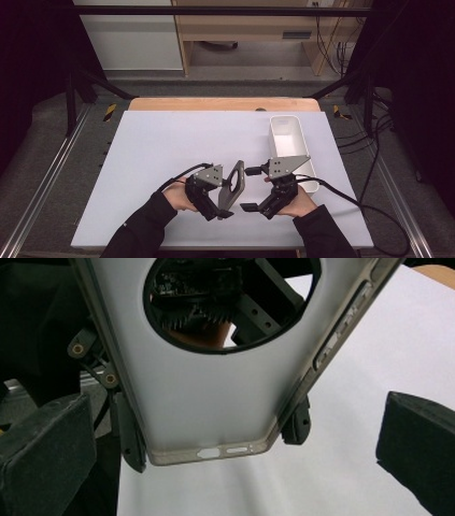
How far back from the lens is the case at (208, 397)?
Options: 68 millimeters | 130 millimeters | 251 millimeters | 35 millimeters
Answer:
130 millimeters
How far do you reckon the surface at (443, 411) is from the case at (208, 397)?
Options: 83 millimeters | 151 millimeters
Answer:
83 millimeters
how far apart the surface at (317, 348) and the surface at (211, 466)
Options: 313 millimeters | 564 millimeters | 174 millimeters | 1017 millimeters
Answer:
174 millimeters
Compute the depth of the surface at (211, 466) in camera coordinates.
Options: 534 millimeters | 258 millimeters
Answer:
258 millimeters
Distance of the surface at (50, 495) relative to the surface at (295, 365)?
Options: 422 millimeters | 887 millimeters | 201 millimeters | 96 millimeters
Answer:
96 millimeters
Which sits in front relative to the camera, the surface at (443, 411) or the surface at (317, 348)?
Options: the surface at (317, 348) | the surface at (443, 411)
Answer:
the surface at (443, 411)
